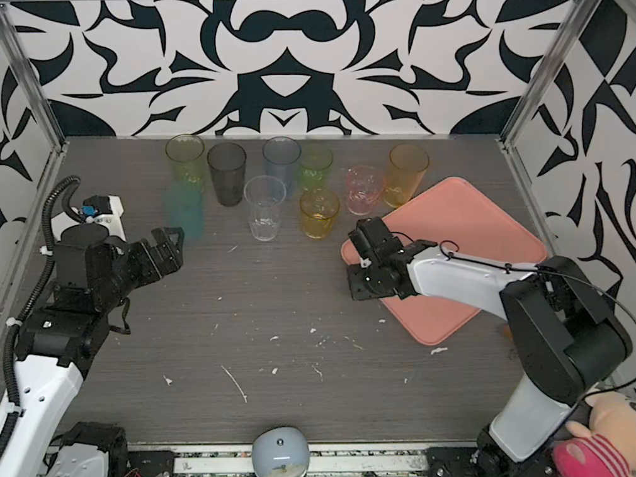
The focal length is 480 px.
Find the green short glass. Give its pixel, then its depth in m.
(315, 160), 1.074 m
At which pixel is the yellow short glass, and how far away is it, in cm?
(318, 207), 104.6 cm
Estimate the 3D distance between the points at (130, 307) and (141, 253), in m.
0.079
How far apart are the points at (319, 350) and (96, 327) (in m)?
0.475
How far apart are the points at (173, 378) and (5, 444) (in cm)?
43.4
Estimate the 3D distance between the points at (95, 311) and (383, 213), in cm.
70.8
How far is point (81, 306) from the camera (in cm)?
57.6
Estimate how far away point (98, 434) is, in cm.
66.8
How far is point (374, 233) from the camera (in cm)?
78.1
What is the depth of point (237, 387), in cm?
84.9
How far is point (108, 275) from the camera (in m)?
0.603
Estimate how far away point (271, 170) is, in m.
1.043
